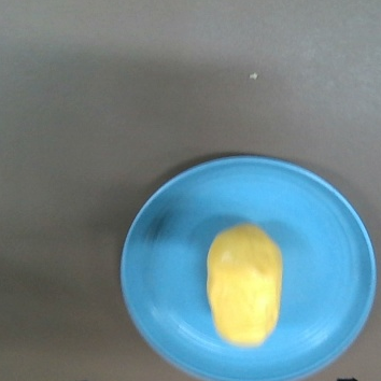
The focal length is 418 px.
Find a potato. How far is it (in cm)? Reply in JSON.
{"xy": [246, 282], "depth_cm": 28.8}
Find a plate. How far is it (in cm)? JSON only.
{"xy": [324, 267], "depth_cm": 33.2}
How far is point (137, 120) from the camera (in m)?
0.307
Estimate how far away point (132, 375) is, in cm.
38.9
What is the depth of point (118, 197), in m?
0.328
